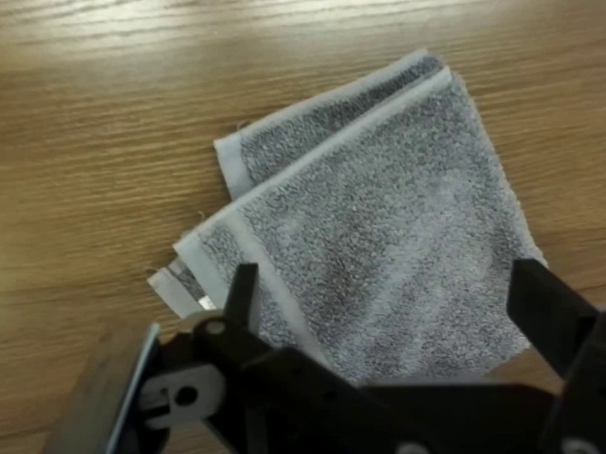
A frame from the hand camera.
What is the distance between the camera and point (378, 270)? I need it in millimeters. Estimated at 280 mm.
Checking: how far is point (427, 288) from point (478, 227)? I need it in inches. ~1.9 in
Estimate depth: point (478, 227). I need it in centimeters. Around 27.6 cm.
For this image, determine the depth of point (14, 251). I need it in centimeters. That's 26.9 cm.
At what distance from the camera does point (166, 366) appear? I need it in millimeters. Approximately 111 mm.
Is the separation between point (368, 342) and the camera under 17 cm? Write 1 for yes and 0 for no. 0
